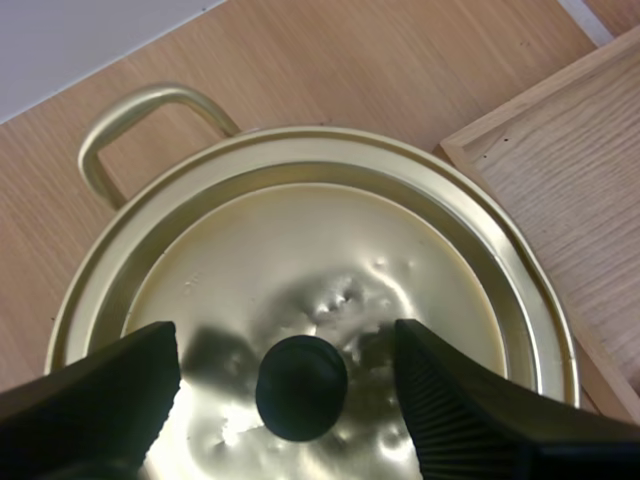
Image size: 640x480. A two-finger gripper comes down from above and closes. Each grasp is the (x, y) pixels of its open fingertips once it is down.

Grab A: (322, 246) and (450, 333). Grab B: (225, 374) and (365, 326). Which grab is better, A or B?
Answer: B

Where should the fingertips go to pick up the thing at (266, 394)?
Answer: [[247, 328], [367, 439]]

